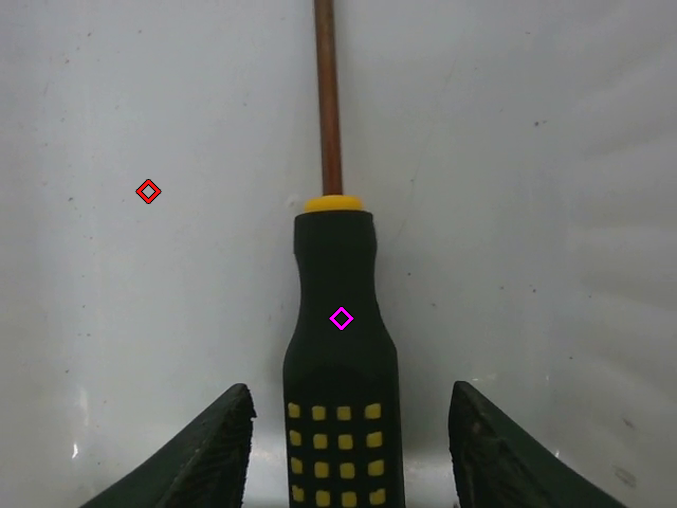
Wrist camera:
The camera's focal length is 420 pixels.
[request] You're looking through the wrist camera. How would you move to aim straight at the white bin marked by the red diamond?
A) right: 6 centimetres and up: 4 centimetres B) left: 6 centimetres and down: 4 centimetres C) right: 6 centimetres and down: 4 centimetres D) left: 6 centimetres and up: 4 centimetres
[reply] D
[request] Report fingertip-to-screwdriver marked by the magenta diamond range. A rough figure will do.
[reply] 2 centimetres
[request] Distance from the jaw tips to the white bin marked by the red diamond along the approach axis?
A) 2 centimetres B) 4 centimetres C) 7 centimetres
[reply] B
